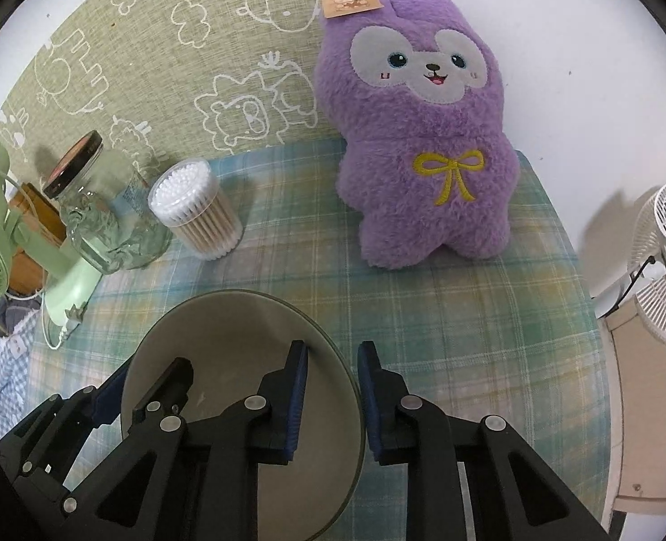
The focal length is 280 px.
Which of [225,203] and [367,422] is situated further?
[225,203]

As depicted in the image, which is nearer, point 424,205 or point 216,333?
point 216,333

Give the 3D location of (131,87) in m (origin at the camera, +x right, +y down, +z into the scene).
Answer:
(-0.211, -0.195, 0.184)

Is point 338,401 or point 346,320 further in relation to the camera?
point 346,320

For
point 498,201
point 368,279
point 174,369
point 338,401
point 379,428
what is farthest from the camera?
point 368,279

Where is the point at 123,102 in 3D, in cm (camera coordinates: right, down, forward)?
(-22.9, -18.8, 19.6)

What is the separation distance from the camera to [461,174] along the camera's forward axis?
14.2 centimetres

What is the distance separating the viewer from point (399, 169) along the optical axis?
0.15m

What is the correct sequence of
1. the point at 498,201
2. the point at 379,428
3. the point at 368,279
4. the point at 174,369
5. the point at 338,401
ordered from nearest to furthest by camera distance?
the point at 379,428, the point at 338,401, the point at 174,369, the point at 498,201, the point at 368,279

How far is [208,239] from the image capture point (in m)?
0.21

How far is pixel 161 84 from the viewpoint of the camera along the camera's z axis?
0.19 metres

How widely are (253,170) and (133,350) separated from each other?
21.4 centimetres

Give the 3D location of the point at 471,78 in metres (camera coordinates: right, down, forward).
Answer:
(0.084, -0.117, 0.123)

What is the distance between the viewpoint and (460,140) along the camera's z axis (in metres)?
0.13

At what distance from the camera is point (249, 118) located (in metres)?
0.25

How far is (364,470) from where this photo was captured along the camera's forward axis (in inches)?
5.29

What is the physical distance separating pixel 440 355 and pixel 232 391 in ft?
0.42

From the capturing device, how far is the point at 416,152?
14.0 centimetres

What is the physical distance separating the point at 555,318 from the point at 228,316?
221 millimetres

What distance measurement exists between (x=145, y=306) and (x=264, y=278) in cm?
12.7

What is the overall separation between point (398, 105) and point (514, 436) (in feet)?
0.52

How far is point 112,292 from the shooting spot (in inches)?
9.22

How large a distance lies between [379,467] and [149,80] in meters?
0.38
